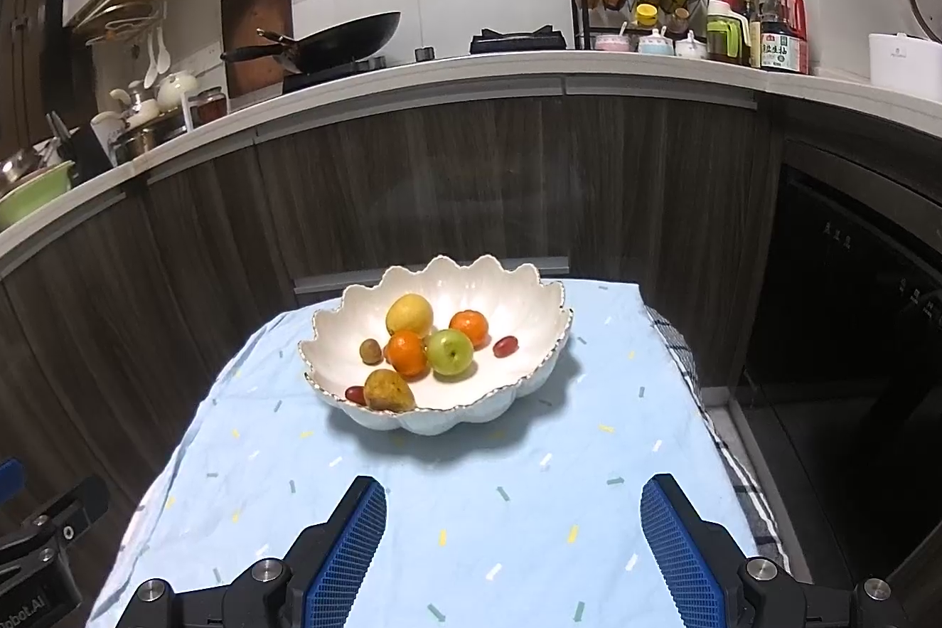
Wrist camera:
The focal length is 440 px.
Which of the green apple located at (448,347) or the wok could the wrist camera touch with a shorter straight move?
Options: the wok | the green apple
the green apple
With a dark bar growing down from the image's top, would the green apple stay uncovered longer than the wok?
Options: yes | no
yes
Making a collage where they overlap and the real depth order is kept, which of the wok or the green apple goes behind?
Options: the wok | the green apple
the wok
